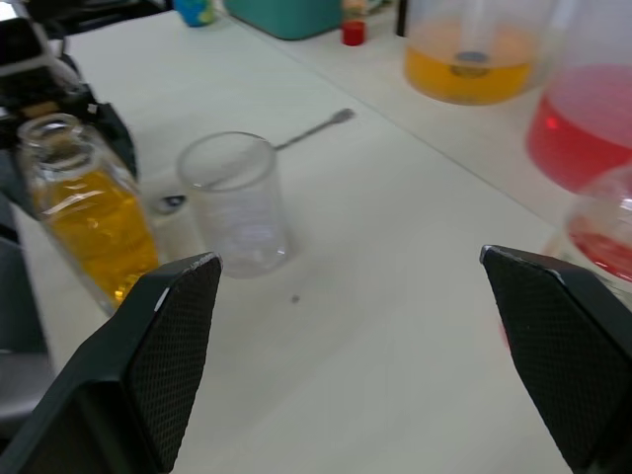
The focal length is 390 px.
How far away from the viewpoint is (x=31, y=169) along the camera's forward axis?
0.21 metres

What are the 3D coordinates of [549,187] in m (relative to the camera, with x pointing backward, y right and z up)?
(-0.377, 0.231, 0.047)

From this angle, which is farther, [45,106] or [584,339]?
[45,106]

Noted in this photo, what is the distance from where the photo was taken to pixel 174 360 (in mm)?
71

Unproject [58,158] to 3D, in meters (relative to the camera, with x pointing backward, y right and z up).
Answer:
(-0.211, -0.140, 0.042)

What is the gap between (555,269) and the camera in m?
0.07

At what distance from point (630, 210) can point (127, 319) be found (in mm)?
204

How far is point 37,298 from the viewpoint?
0.30 metres

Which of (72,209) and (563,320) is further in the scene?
(72,209)

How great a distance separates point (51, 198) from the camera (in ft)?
0.69

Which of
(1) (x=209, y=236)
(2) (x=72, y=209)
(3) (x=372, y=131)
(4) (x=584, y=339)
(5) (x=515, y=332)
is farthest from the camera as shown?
(3) (x=372, y=131)

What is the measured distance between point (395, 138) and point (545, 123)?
150 millimetres

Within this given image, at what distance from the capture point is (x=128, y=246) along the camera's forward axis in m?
0.25

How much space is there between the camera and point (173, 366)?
7.0 cm

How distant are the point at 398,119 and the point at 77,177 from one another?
356 mm

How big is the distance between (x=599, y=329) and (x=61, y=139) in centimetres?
25.2

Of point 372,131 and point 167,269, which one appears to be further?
point 372,131

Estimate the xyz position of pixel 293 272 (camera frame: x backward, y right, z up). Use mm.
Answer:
(-313, -17, -30)

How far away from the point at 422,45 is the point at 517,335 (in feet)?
1.56

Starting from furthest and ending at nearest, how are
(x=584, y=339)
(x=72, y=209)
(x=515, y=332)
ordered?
1. (x=72, y=209)
2. (x=515, y=332)
3. (x=584, y=339)

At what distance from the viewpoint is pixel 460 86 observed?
472 millimetres

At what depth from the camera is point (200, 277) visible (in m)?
0.09
